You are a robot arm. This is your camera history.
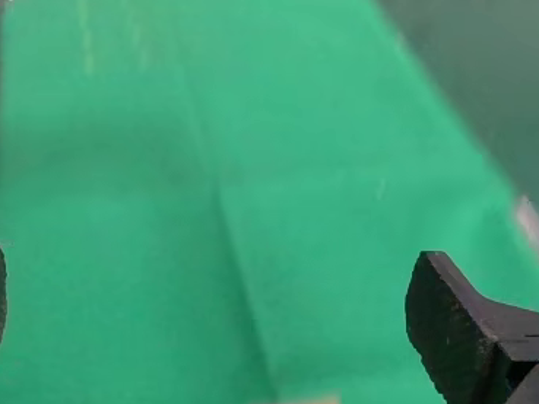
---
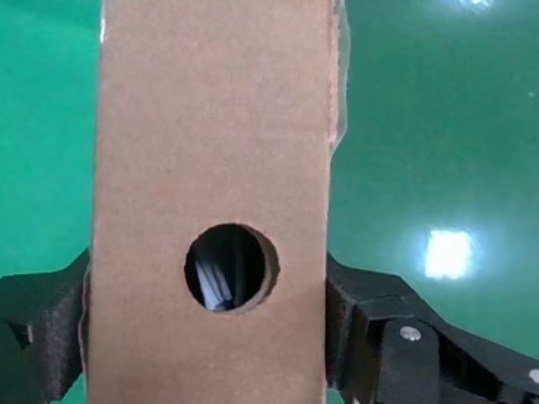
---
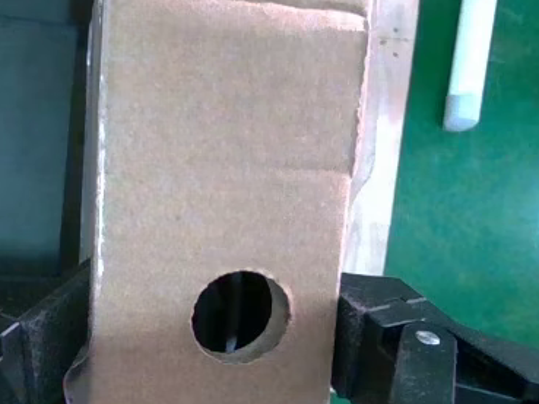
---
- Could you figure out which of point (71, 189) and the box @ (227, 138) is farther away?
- point (71, 189)
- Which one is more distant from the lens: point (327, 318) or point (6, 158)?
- point (6, 158)
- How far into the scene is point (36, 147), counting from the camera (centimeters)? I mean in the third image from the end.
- 83.8 centimetres
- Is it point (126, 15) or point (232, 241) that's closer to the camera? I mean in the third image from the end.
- point (232, 241)
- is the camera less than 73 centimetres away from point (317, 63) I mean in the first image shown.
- nope
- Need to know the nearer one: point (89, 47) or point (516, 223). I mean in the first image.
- point (516, 223)
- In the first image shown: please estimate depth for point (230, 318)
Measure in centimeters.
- 65.7 centimetres
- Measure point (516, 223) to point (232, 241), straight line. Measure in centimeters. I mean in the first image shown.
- 31.7 centimetres
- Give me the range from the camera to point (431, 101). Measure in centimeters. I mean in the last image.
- 128.6 centimetres
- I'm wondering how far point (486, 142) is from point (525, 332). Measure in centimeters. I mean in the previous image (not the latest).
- 21.8 centimetres
